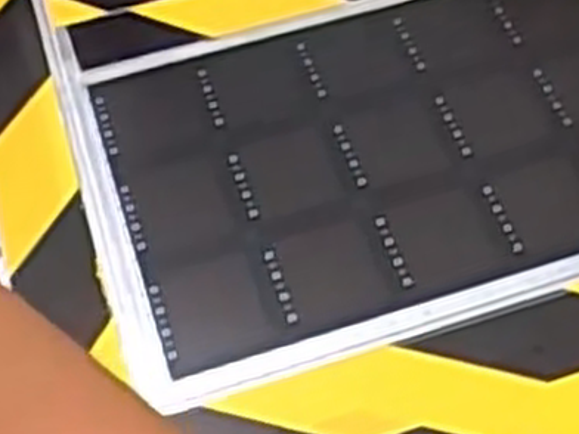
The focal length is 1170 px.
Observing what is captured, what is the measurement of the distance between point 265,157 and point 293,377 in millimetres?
117

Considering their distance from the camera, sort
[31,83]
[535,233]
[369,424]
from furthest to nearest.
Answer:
[31,83]
[535,233]
[369,424]

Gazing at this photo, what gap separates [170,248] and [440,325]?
0.124m

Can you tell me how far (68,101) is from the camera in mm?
578

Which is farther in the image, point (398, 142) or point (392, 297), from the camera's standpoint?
point (398, 142)

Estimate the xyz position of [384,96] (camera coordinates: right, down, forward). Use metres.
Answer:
(0.047, -0.059, 0.570)

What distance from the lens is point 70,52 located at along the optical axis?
60.0 centimetres

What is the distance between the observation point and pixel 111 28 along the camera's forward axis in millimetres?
605

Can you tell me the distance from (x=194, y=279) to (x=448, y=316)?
11.1 centimetres

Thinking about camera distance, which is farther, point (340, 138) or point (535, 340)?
point (340, 138)

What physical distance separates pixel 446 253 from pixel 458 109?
0.278 feet

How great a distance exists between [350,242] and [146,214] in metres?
0.094

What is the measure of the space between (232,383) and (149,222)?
92mm

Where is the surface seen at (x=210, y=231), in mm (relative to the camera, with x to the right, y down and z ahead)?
(-35, 6, 525)

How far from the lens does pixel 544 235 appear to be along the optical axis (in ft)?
1.696

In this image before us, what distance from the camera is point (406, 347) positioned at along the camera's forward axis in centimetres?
49.0

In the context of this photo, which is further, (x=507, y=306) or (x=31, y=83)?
(x=31, y=83)

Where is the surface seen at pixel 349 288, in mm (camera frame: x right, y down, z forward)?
(26, 31, 505)

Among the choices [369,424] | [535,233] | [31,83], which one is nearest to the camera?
[369,424]

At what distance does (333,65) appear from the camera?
0.586m

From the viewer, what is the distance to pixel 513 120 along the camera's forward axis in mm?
557

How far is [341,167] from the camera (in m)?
0.544

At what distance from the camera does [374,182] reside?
0.541 meters
